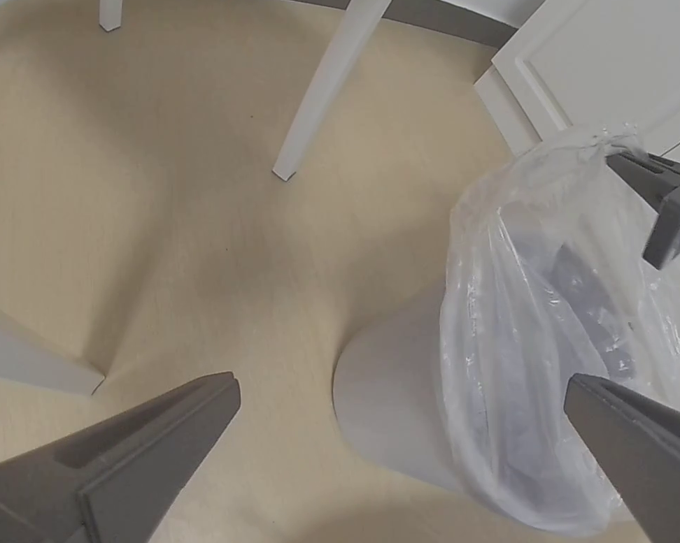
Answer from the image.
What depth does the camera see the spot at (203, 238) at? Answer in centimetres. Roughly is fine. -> 41 cm
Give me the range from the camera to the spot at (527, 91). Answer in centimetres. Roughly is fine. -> 63 cm
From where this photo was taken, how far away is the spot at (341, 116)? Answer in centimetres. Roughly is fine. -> 56 cm
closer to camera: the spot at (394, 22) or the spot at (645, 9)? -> the spot at (645, 9)
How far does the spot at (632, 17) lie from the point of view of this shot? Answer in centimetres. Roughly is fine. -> 39 cm
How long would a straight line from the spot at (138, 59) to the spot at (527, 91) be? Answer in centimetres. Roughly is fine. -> 73 cm
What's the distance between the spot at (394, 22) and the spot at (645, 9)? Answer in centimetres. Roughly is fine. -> 57 cm
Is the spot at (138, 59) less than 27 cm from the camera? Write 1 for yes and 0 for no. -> 0
